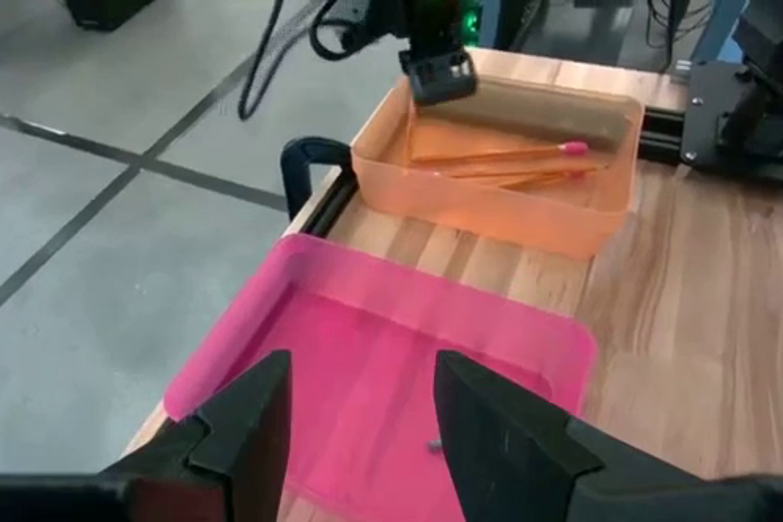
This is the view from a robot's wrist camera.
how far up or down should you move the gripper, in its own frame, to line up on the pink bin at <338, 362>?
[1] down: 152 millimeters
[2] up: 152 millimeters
1

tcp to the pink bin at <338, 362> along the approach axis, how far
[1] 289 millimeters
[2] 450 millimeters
1

